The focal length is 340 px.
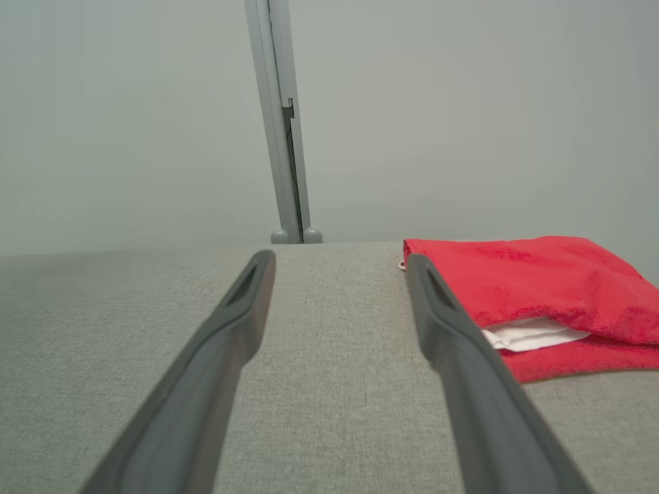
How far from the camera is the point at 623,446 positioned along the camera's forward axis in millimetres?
177

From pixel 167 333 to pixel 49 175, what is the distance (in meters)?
0.665

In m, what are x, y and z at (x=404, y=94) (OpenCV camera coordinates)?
(0.130, -0.265, 0.570)

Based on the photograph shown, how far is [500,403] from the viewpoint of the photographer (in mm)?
60

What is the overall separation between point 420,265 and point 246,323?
50 millimetres

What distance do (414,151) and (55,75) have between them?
0.672m

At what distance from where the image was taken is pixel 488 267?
10.96 inches

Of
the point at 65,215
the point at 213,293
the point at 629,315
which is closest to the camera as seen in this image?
the point at 629,315

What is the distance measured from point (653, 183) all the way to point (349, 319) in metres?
0.709

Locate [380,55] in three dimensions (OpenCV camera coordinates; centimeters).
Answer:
(8.4, -31.7, 54.5)

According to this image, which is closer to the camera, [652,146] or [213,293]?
[213,293]

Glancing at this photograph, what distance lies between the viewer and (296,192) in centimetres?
69.9

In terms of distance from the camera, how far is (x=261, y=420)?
20.8 cm

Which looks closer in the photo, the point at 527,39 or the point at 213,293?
the point at 213,293

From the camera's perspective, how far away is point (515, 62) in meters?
0.527

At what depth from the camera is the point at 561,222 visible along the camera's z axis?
0.658 metres

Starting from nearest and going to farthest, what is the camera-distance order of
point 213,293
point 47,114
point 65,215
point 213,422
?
point 213,422
point 213,293
point 47,114
point 65,215

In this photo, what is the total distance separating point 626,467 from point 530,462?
0.639 ft

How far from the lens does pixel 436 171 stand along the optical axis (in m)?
0.632

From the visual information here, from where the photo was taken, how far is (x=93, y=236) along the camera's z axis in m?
0.779

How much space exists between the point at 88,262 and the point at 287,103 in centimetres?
39.9

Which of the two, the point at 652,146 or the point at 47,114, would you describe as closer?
the point at 652,146

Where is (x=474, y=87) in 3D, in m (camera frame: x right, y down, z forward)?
(0.247, -0.273, 0.553)
